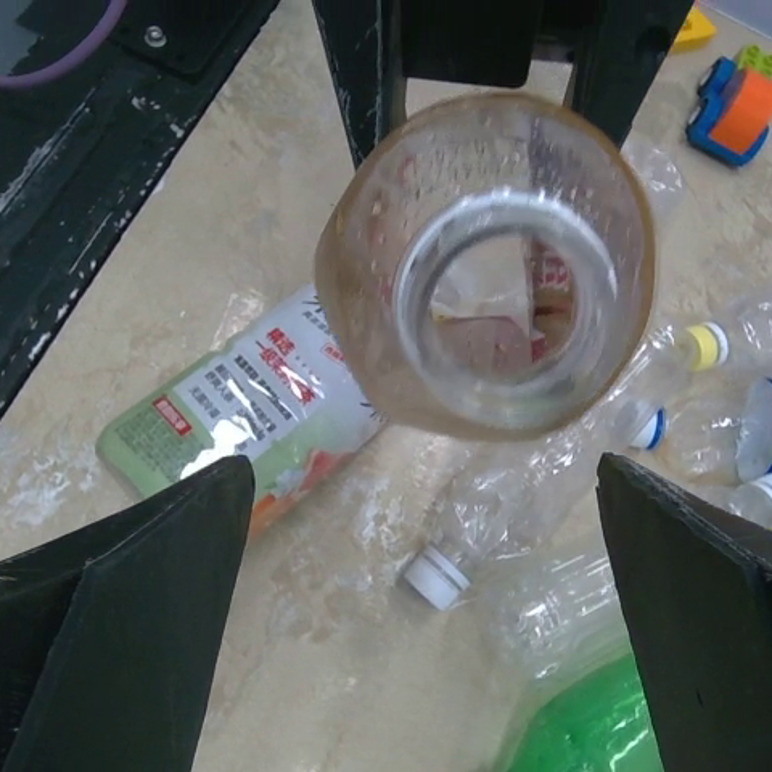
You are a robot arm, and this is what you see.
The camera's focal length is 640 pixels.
Is the straight-line separation between the green bottle and the gripper's fingertips at most 12 centimeters? no
Which direction should the gripper move sideways to line up with the yellow cap @ column 708, row 336? right
Which side of the image would the green bottle move toward on its way to the white cap @ column 433, row 574, the left or the right? left
